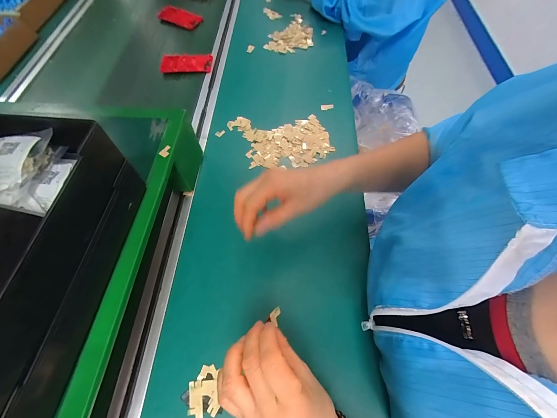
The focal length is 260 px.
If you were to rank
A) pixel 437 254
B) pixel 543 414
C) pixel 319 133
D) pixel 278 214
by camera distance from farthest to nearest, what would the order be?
pixel 319 133, pixel 278 214, pixel 437 254, pixel 543 414

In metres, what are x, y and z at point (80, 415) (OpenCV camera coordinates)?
(-0.178, 0.186, 0.232)

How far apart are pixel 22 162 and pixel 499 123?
0.413 m

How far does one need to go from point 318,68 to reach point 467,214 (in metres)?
0.611

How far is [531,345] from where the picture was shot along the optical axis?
0.167 m

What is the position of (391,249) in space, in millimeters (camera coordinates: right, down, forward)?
(128, 46, 292)

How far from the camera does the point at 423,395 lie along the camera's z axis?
0.707 feet

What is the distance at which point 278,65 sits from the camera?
687mm

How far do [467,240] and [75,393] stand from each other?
0.371 m

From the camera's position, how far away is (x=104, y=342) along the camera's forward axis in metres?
0.260

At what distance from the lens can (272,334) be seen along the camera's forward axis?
217 mm

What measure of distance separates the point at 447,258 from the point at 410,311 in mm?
56

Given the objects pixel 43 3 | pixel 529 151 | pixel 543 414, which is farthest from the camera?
pixel 43 3

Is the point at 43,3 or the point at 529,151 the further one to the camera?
the point at 43,3

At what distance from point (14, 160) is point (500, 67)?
1341 mm

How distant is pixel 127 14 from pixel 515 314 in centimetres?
151.6

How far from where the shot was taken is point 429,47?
2.852 feet

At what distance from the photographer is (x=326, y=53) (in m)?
0.686

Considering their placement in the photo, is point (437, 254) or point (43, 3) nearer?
point (437, 254)

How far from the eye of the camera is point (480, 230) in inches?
8.34

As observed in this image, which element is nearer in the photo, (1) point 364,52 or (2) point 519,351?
(2) point 519,351

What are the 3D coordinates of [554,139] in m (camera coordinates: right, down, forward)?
(0.201, -0.051, 0.188)

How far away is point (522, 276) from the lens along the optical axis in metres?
0.170
